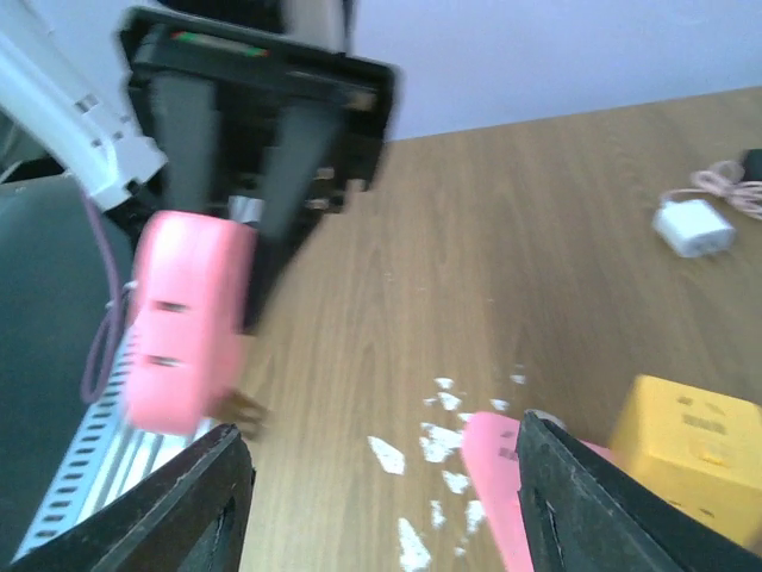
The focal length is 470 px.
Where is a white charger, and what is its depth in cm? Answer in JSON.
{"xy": [695, 228], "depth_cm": 39.9}
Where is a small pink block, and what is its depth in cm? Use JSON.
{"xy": [500, 477], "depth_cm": 27.3}
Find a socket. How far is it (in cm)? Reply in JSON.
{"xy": [183, 321], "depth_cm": 10.8}
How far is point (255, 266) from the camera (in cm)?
15.2
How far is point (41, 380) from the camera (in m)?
0.465
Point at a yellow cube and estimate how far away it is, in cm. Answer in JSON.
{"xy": [692, 447], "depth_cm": 21.9}
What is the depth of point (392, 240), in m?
0.505
